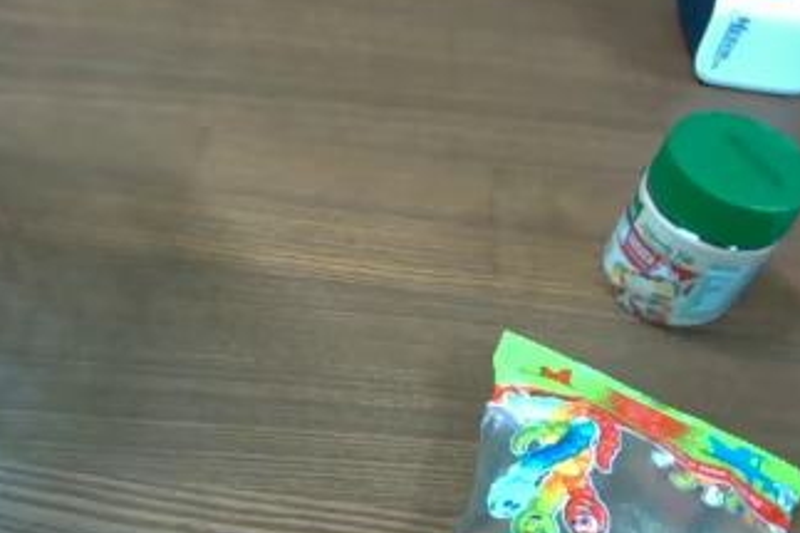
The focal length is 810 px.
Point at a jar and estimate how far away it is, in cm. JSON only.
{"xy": [726, 187], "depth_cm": 33.9}
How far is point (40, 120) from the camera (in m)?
0.445
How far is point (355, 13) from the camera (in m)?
0.537
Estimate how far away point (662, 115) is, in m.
0.503
